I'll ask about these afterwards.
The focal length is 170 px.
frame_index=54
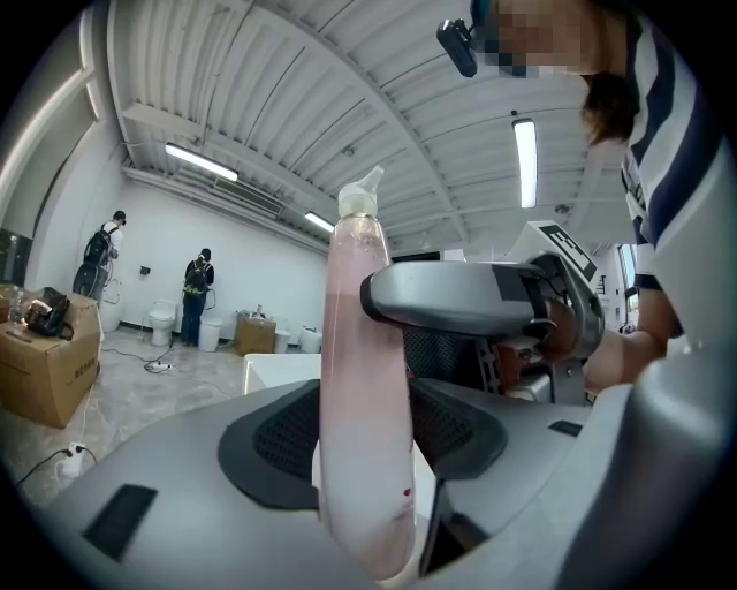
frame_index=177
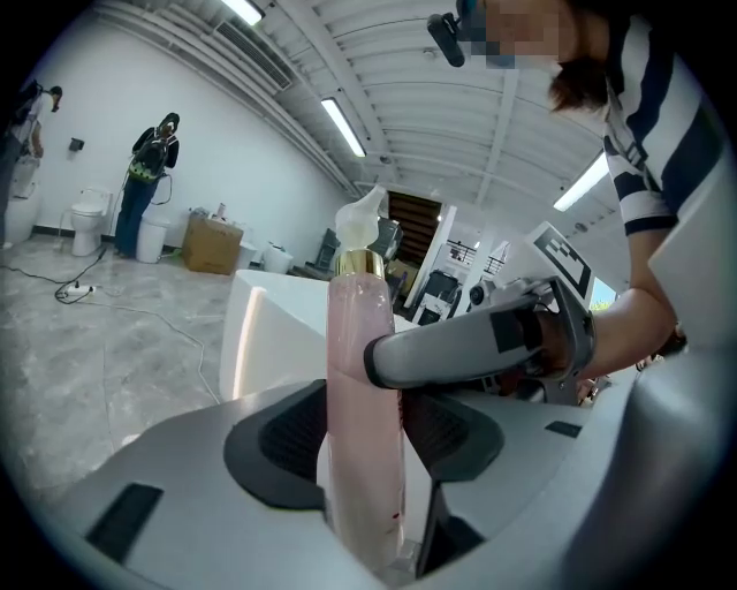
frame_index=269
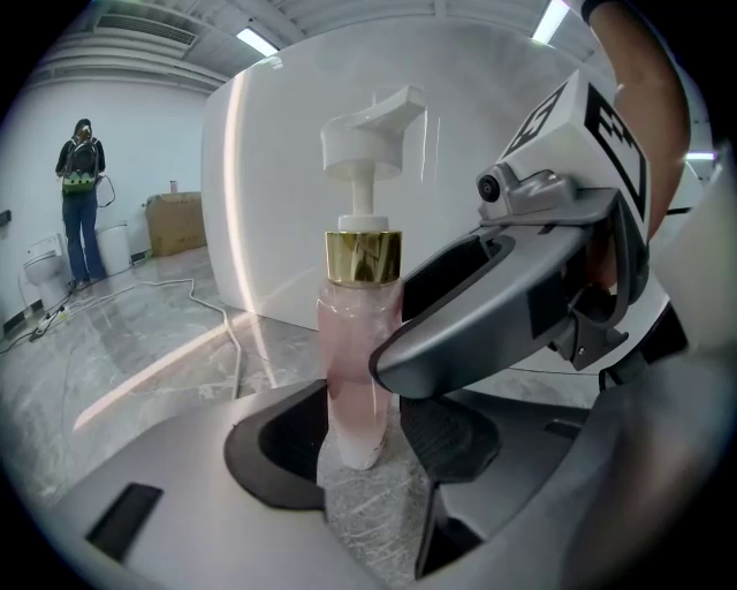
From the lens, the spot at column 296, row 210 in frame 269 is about 24 cm away.
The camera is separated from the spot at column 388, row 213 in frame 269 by 21 cm.
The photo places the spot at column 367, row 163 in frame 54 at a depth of 191 cm.
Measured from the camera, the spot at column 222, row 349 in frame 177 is 54 cm away.
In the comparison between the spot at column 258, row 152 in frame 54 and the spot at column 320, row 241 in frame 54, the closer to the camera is the spot at column 258, row 152 in frame 54.
